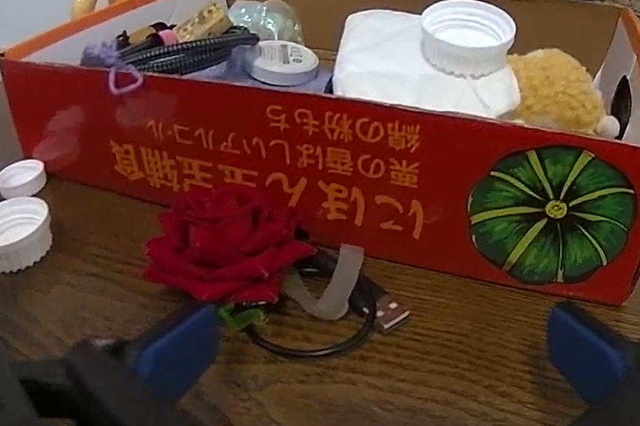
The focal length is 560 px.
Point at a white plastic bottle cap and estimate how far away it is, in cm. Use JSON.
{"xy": [465, 37], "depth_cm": 23.0}
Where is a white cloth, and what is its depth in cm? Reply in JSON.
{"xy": [381, 64], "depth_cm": 24.2}
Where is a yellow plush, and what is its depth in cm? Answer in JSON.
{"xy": [562, 98], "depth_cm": 26.6}
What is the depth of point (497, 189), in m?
0.19
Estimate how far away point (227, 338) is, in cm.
18.7
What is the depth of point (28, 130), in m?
0.27
